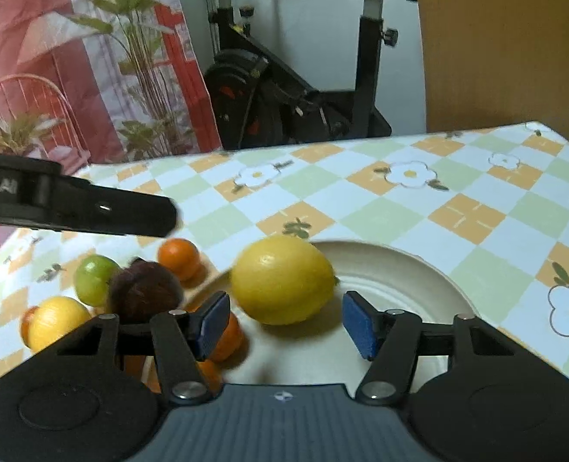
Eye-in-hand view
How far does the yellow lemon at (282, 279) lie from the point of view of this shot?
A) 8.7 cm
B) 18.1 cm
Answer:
B
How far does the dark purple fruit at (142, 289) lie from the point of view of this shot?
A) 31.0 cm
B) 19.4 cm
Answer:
B
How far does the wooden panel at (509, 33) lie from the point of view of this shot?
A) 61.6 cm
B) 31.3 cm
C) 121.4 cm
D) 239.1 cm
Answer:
B
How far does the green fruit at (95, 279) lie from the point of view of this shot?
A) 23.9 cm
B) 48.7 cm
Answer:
A
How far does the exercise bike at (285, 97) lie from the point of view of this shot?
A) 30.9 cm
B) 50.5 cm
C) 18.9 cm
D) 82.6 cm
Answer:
D
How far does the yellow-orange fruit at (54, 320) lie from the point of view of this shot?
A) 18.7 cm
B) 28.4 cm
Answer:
A
